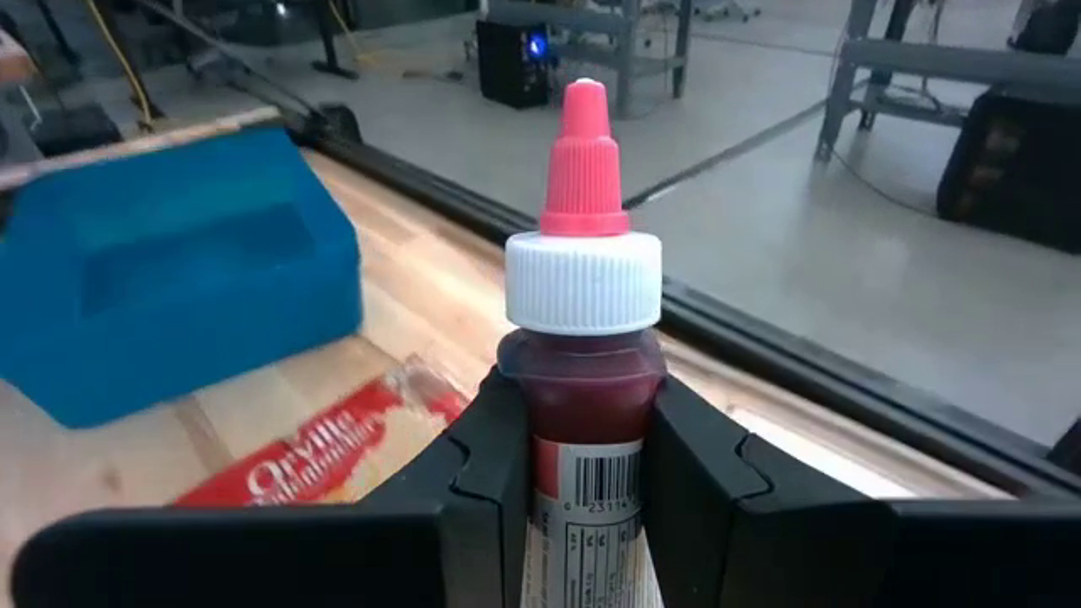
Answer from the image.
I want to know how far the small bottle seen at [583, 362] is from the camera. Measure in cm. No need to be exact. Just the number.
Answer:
9
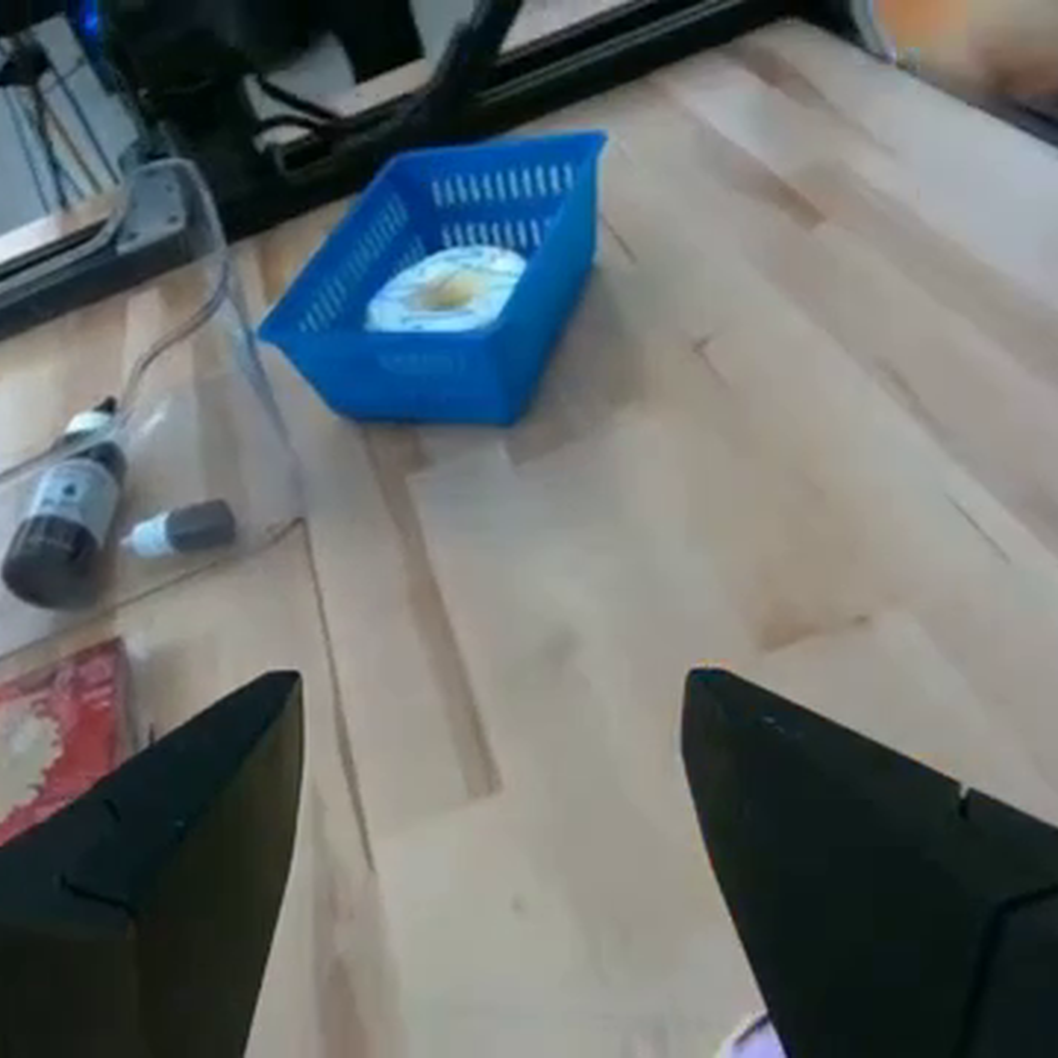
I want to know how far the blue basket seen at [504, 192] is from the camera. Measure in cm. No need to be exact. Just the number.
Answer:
46
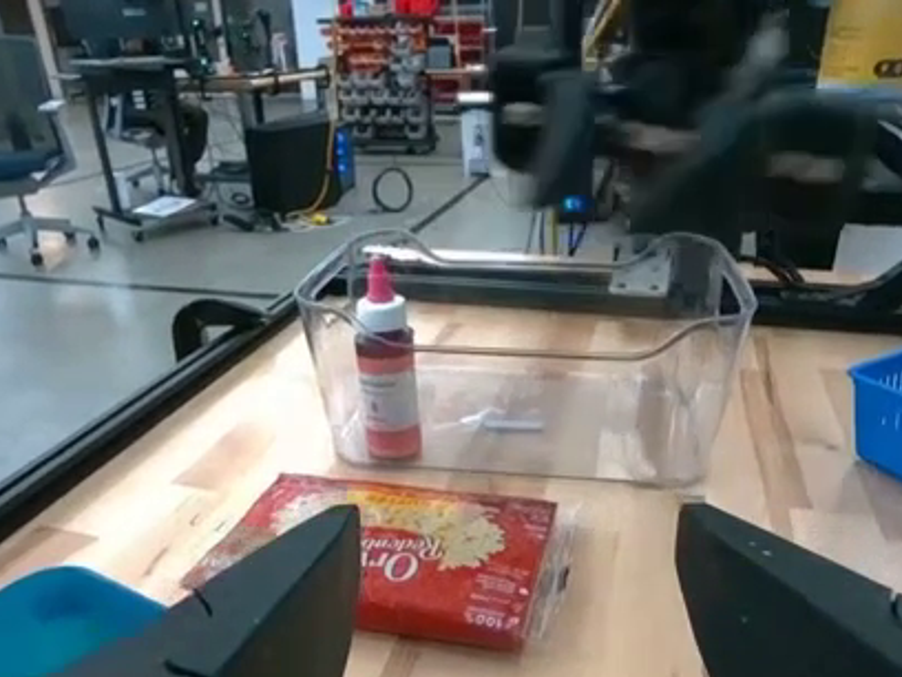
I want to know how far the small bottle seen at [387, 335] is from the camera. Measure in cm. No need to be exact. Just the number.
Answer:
39
